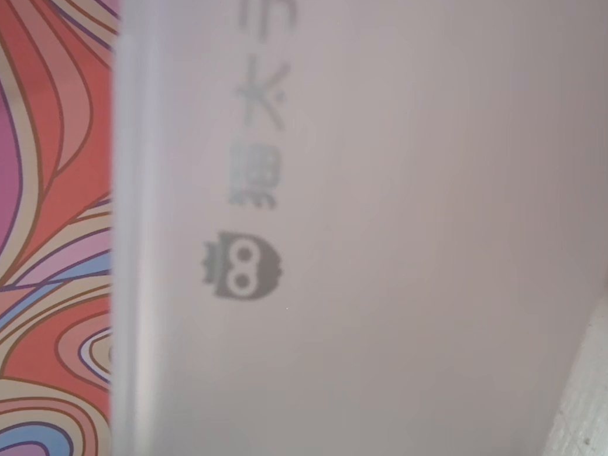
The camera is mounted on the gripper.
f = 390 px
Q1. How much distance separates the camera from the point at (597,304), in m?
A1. 0.133 m

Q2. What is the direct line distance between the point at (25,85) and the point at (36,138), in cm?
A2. 4.4 cm

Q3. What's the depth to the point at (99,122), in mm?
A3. 430 mm

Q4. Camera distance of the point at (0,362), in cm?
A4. 41.9 cm

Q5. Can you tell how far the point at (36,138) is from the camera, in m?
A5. 0.402 m

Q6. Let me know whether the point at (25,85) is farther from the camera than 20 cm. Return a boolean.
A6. True

